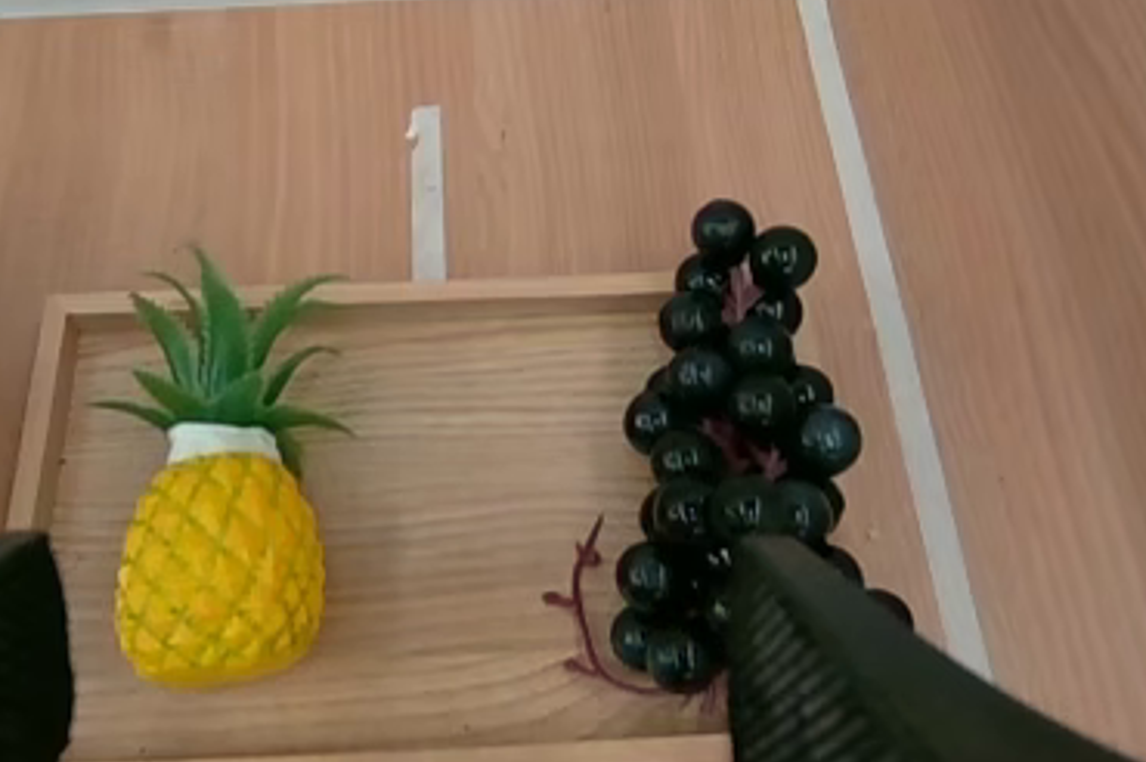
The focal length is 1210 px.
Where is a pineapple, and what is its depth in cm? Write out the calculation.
Position in the image: (224, 556)
Edges: (214, 267), (237, 678)
Span in the image = sqrt((237 - 214)**2 + (678 - 267)**2) = 412 px
Physical span ~ 12.0 cm
Distance from the camera = focal length * physical span / span in the image = 1210 * 12.0 / 412 = 35.2 cm
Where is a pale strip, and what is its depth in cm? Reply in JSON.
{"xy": [828, 78], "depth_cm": 48.3}
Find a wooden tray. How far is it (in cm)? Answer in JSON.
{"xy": [484, 394], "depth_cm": 40.6}
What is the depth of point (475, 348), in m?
0.415
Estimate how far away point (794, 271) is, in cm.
37.2
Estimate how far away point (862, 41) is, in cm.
49.2
